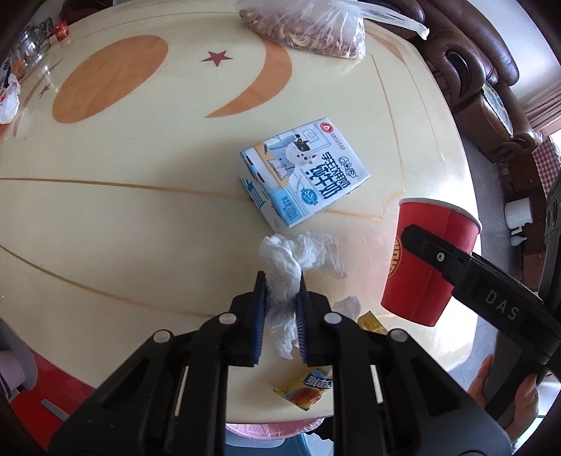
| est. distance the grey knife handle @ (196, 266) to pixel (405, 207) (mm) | grey knife handle not visible |
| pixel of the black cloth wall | black cloth wall not visible |
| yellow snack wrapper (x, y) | (305, 393) |
